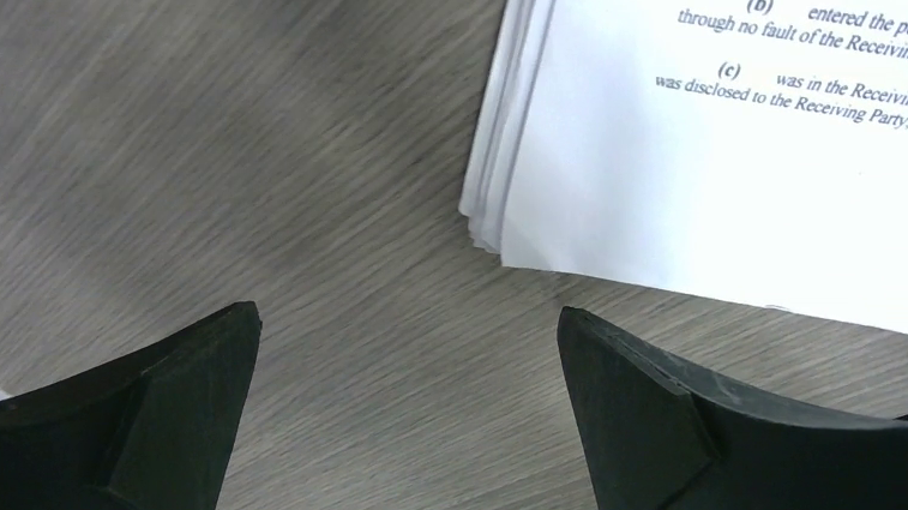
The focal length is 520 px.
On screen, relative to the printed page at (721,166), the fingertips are lower.
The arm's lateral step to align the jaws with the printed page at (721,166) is 8.0 cm right.
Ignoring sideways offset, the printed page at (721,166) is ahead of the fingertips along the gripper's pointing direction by 1.7 cm.
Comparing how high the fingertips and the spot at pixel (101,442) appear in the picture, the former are higher.
